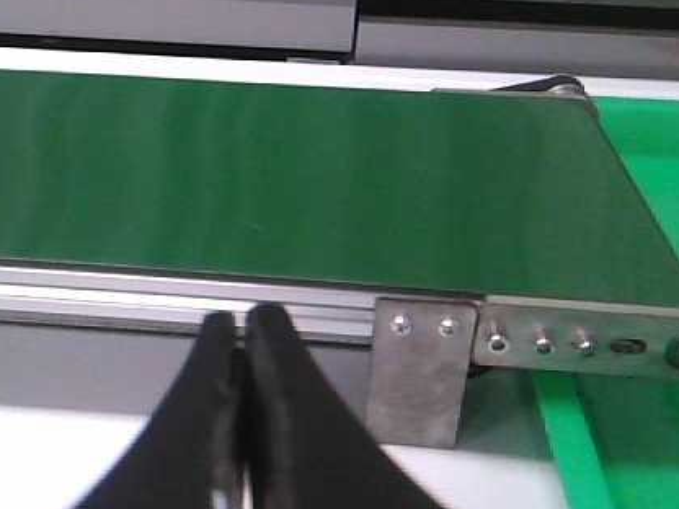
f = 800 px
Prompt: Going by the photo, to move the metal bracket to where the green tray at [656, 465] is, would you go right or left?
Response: right

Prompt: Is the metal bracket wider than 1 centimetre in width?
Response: yes

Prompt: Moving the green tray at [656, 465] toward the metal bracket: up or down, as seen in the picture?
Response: up

